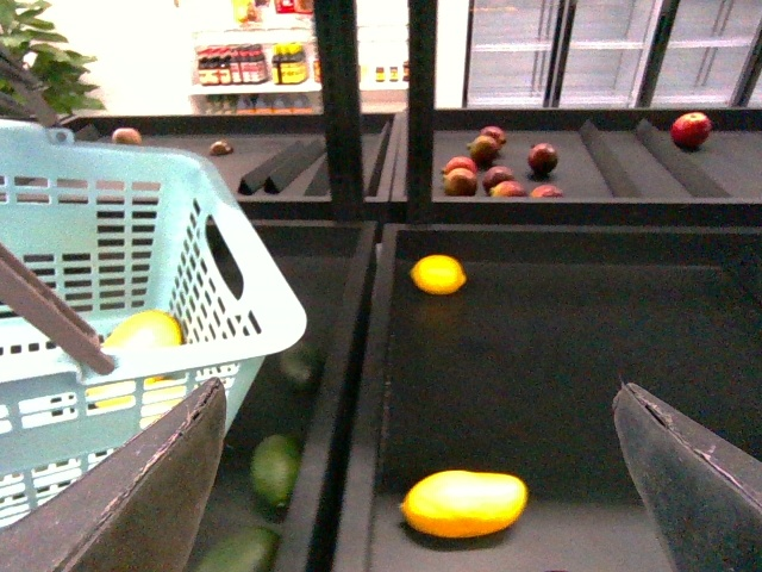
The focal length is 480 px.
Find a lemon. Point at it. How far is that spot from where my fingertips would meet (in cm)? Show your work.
Where the fingertips would meet: at (418, 398), depth ≈ 10.0 cm
Lemon: at (454, 503), depth ≈ 44.1 cm
Ahead = object depth − fingertip depth = 44.1 − 10.0 = 34.1 cm
Right of the fingertips ≈ 6.0 cm
Down from the fingertips ≈ 17.5 cm
Total distance = √(ahead² + right² + down²) = √(34.1² + 6.0² + 17.5²) = 38.8 cm
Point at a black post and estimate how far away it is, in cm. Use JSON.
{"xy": [342, 124], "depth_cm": 72.3}
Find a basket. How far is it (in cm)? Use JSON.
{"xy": [107, 219], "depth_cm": 44.9}
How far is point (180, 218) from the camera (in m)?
0.480
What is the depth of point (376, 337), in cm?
59.2
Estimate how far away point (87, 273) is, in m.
0.470
